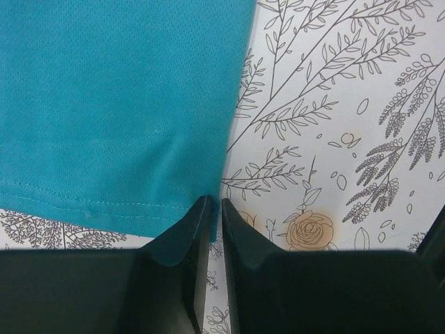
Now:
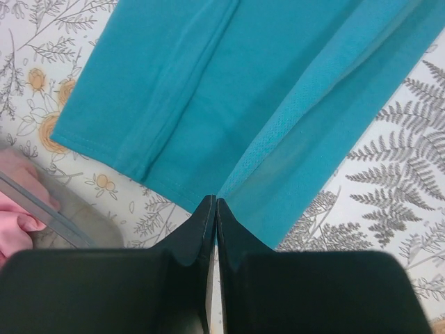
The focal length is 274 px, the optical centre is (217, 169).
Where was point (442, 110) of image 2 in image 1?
out of view
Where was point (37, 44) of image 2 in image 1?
out of view
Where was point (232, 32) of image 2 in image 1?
out of view
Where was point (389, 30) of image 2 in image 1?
out of view
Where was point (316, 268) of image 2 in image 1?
on the gripper
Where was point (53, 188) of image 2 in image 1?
out of view
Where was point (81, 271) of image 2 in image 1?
on the gripper
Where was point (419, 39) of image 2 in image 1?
out of view
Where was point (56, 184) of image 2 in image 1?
out of view
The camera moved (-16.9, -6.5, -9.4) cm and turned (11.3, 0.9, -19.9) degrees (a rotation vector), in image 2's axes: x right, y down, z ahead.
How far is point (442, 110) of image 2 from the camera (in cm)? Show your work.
In image 1: out of view, so can't triangulate
Depth by eye ≈ 21.9 cm
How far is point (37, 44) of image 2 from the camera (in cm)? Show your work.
In image 1: out of view, so can't triangulate
Depth by eye ≈ 26.0 cm
